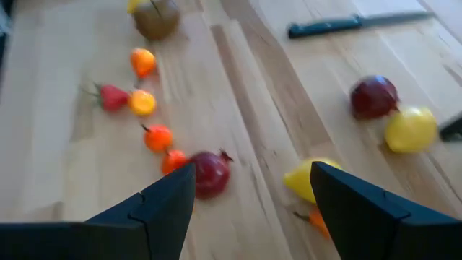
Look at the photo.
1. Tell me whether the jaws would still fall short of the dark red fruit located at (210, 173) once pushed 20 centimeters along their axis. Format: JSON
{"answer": false}
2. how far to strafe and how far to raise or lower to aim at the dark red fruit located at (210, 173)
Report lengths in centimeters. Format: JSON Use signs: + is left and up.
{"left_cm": 3.5, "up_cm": -6.1}
